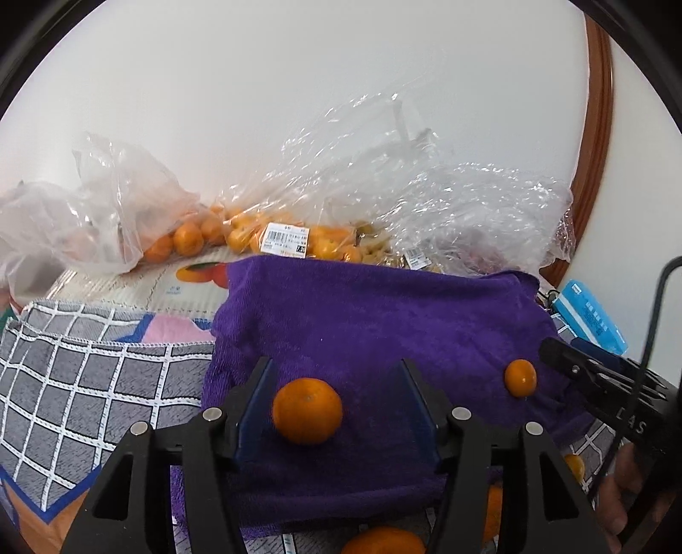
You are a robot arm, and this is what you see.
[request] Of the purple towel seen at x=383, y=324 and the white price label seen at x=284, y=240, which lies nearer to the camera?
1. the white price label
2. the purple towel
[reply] 2
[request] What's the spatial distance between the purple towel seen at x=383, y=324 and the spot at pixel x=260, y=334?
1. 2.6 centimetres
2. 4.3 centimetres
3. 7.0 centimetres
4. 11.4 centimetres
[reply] 4
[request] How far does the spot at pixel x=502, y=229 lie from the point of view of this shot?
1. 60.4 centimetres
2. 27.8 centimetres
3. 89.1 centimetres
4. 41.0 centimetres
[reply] 2
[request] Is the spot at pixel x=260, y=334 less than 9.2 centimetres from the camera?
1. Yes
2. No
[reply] 2
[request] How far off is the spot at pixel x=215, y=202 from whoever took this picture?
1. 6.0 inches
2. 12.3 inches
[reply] 2
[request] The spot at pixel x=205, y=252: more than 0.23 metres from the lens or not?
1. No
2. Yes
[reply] 2
